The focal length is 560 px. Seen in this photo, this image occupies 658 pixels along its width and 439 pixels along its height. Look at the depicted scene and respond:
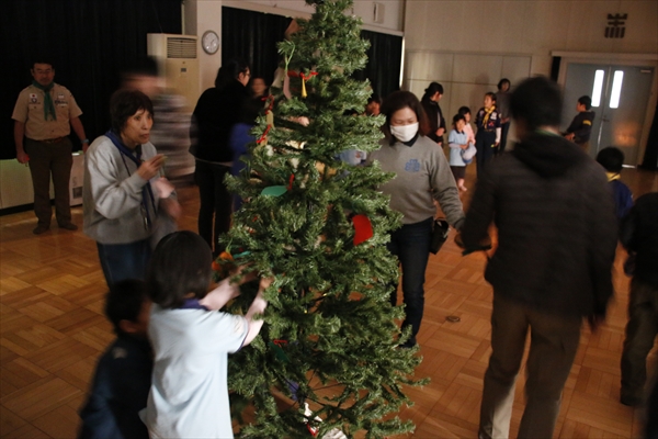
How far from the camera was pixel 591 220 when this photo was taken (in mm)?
1774

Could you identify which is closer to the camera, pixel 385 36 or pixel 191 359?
pixel 191 359

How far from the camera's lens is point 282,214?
1.58m

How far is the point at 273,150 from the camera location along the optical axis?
174 centimetres

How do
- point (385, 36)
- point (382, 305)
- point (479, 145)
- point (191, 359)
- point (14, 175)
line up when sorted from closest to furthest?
point (191, 359)
point (382, 305)
point (14, 175)
point (479, 145)
point (385, 36)

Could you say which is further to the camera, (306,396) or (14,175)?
(14,175)

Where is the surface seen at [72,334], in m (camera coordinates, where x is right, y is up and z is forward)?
(-1.49, -0.67, 3.25)

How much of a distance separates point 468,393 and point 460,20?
1022 centimetres

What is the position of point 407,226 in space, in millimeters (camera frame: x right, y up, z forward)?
(377, -34, 2674)

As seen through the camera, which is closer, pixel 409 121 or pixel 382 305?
pixel 382 305

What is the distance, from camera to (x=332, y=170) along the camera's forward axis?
5.55 ft

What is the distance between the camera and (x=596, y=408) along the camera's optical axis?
2.69 m

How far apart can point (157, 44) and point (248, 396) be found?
5744 millimetres

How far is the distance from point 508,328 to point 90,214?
1.69m

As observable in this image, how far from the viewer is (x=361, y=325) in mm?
1704

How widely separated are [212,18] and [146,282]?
21.6 feet

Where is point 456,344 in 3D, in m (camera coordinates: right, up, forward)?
(0.75, -0.74, 3.29)

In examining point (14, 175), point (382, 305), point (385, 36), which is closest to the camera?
point (382, 305)

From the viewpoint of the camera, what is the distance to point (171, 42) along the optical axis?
660 cm

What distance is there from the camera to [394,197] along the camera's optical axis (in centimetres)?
264

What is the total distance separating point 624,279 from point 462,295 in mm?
1567

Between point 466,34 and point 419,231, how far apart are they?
9.89 m

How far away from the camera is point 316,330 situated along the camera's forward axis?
1.63m
